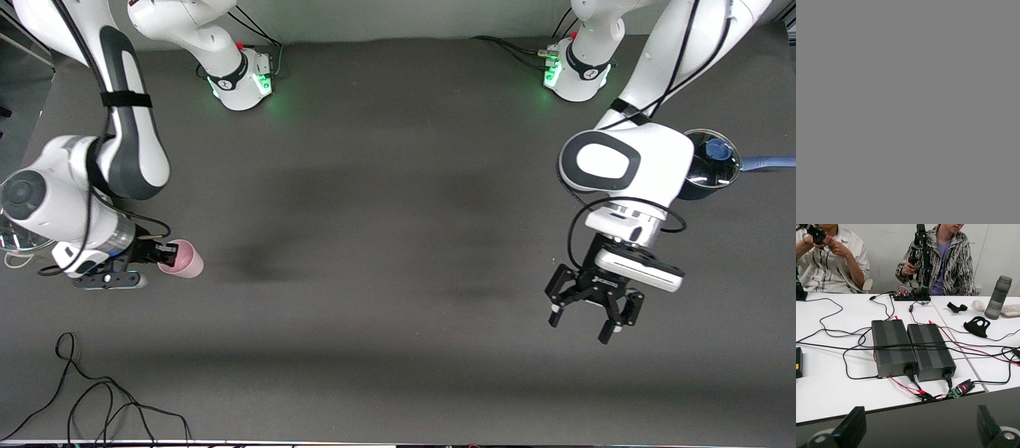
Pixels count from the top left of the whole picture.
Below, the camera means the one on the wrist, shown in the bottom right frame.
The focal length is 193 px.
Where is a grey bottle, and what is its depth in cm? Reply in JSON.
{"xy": [997, 297], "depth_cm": 95.6}
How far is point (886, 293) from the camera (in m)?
1.06
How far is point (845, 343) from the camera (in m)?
0.70
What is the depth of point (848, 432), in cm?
12.1
